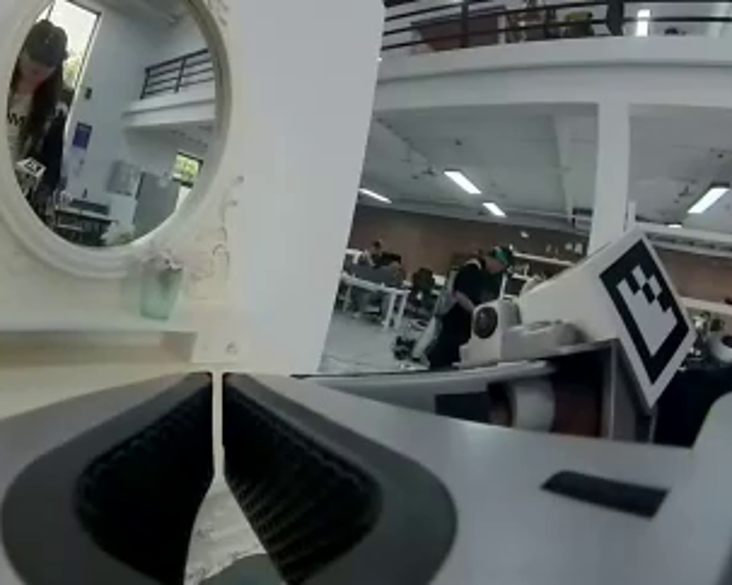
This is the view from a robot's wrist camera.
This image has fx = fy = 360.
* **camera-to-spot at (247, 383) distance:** 4.1 inches.
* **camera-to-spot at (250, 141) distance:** 29.0 inches.
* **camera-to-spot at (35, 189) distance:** 15.7 inches.
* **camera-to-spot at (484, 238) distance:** 257.9 inches.
